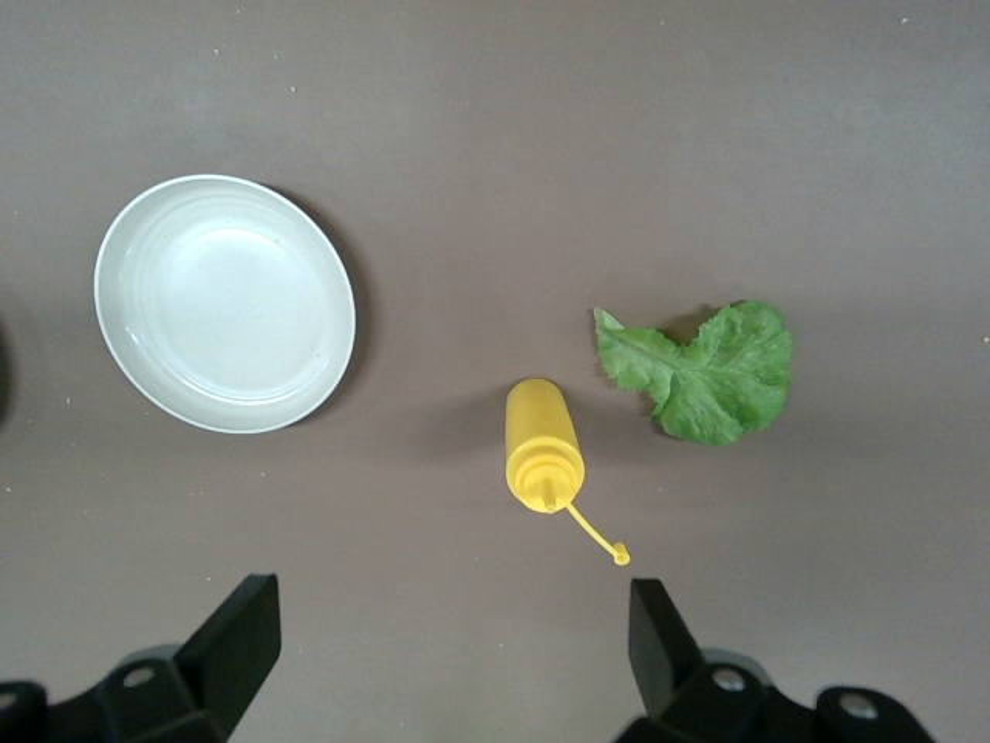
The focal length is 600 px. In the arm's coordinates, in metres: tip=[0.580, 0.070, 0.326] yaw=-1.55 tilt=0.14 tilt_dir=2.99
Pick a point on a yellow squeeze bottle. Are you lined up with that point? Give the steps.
Yellow squeeze bottle: pixel (545, 463)
Where the gripper would land: (490, 346)
Gap right in the picture ≈ 0.035 m
Gap up in the picture ≈ -0.040 m
Picture right, in the arm's axes = (cos(yaw), sin(yaw)) = (cos(-1.55), sin(-1.55)) = (0.021, -1.000)
Picture up, in the arm's axes = (-sin(yaw), cos(yaw)) = (1.000, 0.021)
Move = gap right * picture right + gap up * picture up = 0.035 * (0.021, -1.000) + (-0.040) * (1.000, 0.021) = (-0.039, -0.036) m
New position = tip + move = (0.580, 0.070) + (-0.039, -0.036) = (0.541, 0.034) m
Distance to move = sqrt((-0.039)^2 + (-0.036)^2) = 0.053 m
Lined up (within 0.02 m)? 0.053 >= 0.02, so no
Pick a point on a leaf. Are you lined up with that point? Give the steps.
Leaf: pixel (716, 387)
Where the gripper would land: (490, 346)
Gap right in the picture ≈ 0.180 m
Gap up in the picture ≈ -0.033 m
Picture right, in the arm's axes = (cos(yaw), sin(yaw)) = (cos(-1.55), sin(-1.55)) = (0.021, -1.000)
Picture up, in the arm's axes = (-sin(yaw), cos(yaw)) = (1.000, 0.021)
Move = gap right * picture right + gap up * picture up = 0.180 * (0.021, -1.000) + (-0.033) * (1.000, 0.021) = (-0.029, -0.181) m
New position = tip + move = (0.580, 0.070) + (-0.029, -0.181) = (0.551, -0.111) m
Distance to move = sqrt((-0.029)^2 + (-0.181)^2) = 0.183 m
Lined up (within 0.02 m)? 0.183 >= 0.02, so no
